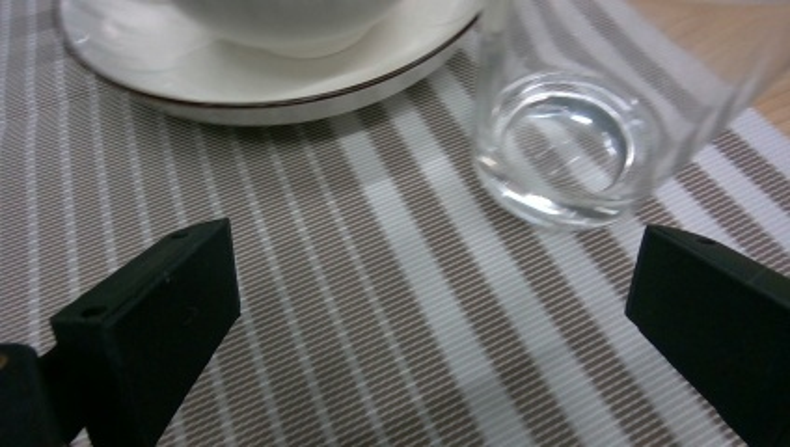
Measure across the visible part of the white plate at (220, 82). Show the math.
True size ≈ 12.8 cm
Edges: (82, 62), (442, 62)
Size in the image = 442 − 82 = 360 px
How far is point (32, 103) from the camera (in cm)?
17.6
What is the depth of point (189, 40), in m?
0.177
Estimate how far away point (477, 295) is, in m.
0.127
